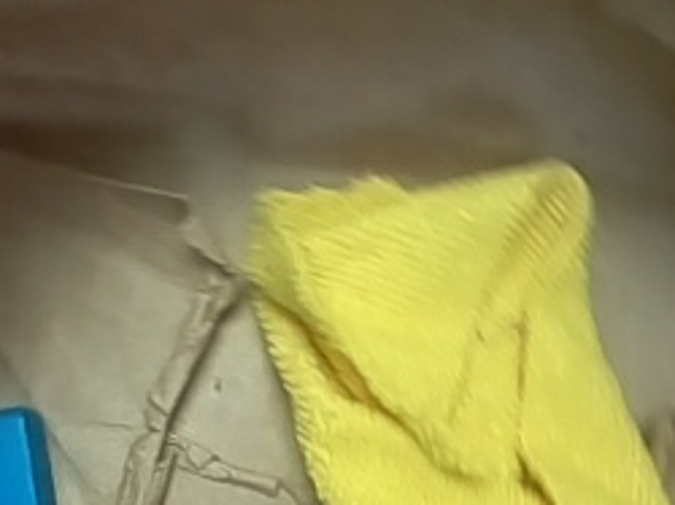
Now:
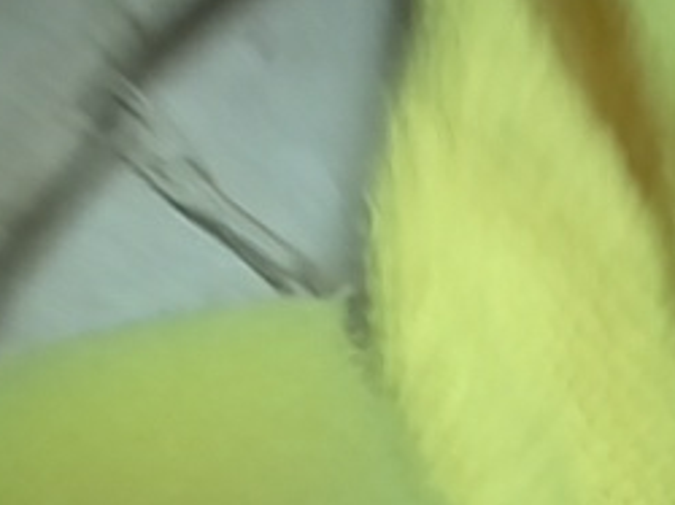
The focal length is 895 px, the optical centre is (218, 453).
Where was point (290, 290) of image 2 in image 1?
[278, 495]
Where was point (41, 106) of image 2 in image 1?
[135, 461]
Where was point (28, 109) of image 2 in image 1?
[130, 465]
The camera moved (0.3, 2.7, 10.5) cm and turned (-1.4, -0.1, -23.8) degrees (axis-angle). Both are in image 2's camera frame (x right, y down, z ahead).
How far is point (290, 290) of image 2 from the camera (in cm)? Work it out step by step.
In image 1: (278, 495)
Lens distortion: small
Corrected for the turn = (278, 495) rotated by (1.4, 0.1, 23.8) degrees = (262, 495)
Parallax in y = 495 - 290 = 205 px
Pixels from centre = 495 - 453 = 42 px
Depth = (focal length × move down - pixels from centre × move ahead) / parallax = (895 × 2.7 - 42 × 10.5) / 205 = (2416.5 - 441) / 205 = 1975.5 / 205 = 9.6 cm
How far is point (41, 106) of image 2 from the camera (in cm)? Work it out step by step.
In image 1: (135, 461)
Lens distortion: small
Corrected for the turn = (135, 461) rotated by (1.4, 0.1, 23.8) degrees = (145, 406)
Parallax in y = 406 - 106 = 300 px
Pixels from centre = 406 - 453 = -47 px
Depth = (focal length × move down - pixels from centre × move ahead) / parallax = (895 × 2.7 - (-47) × 10.5) / 300 = (2416.5 - (-493.5)) / 300 = 2910 / 300 = 9.7 cm
